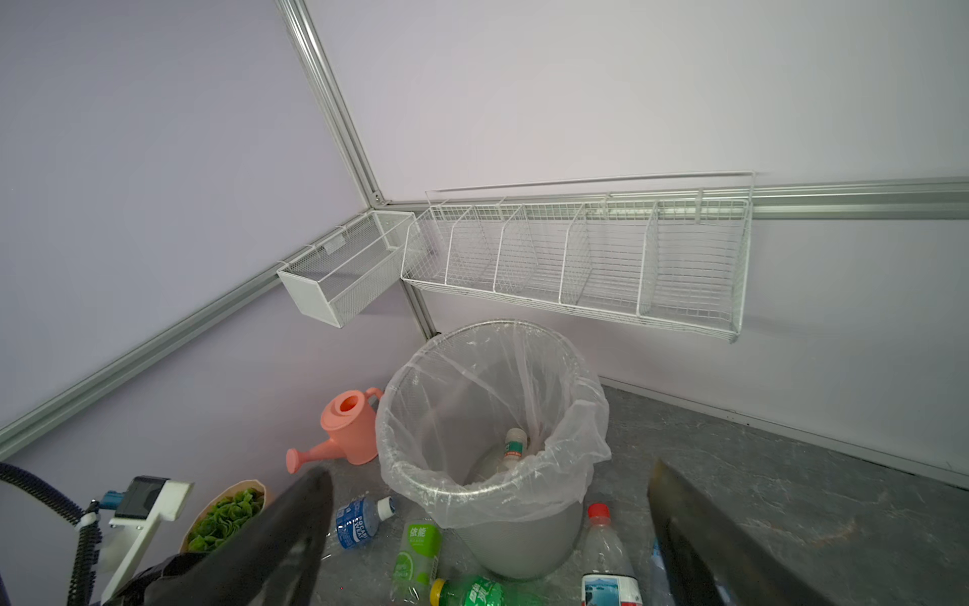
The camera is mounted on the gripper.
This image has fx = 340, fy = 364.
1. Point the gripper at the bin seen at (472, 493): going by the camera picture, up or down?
Down
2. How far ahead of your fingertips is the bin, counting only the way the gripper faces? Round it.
16 centimeters
